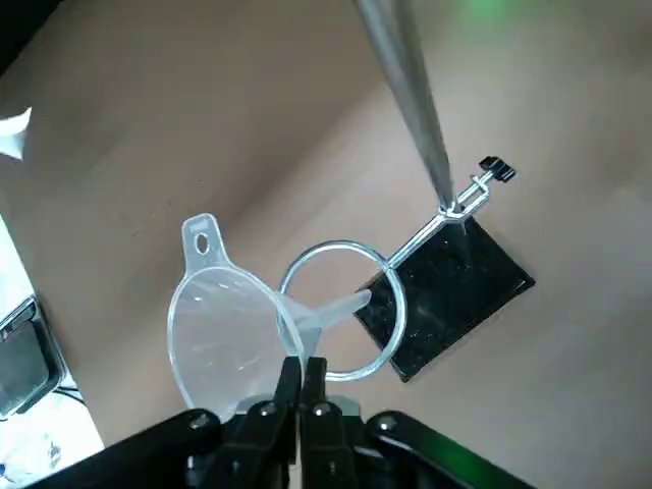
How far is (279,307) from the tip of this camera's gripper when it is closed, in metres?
0.032

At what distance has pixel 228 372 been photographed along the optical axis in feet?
0.679

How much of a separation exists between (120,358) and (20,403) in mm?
238

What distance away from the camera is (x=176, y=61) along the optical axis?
766mm

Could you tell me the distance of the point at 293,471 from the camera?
319mm

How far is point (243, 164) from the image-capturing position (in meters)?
0.671

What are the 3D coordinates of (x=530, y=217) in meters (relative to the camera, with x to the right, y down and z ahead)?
(0.257, -0.041, 0.498)

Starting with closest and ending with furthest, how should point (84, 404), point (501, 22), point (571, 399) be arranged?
1. point (571, 399)
2. point (501, 22)
3. point (84, 404)

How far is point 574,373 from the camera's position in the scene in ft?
1.499

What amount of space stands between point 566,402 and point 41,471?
888 mm

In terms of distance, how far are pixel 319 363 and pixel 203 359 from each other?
0.087 meters

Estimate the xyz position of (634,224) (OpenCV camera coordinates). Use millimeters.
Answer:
(358, -30, 457)

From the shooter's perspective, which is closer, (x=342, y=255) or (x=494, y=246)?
(x=494, y=246)

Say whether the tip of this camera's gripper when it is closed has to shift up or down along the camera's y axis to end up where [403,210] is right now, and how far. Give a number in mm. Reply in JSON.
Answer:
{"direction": "up", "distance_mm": 107}

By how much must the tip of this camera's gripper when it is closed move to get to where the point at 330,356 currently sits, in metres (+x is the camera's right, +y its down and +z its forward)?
(0.012, 0.101, 0.409)

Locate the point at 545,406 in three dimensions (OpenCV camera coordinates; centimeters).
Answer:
(25.7, 18.5, 46.2)

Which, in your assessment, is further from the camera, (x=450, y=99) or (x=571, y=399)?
(x=450, y=99)

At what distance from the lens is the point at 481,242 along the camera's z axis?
505 mm

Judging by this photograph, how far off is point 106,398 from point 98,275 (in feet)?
0.749

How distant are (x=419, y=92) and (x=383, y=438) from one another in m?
0.087

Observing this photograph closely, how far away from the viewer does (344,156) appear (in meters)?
0.605

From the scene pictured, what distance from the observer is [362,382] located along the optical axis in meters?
0.544

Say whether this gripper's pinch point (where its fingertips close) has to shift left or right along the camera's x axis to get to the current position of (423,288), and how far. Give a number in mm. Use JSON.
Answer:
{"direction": "right", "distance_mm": 134}

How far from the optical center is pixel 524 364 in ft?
1.564

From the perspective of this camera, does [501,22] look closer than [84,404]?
Yes

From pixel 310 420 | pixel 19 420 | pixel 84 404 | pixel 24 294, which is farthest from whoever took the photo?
pixel 24 294

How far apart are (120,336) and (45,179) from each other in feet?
1.375
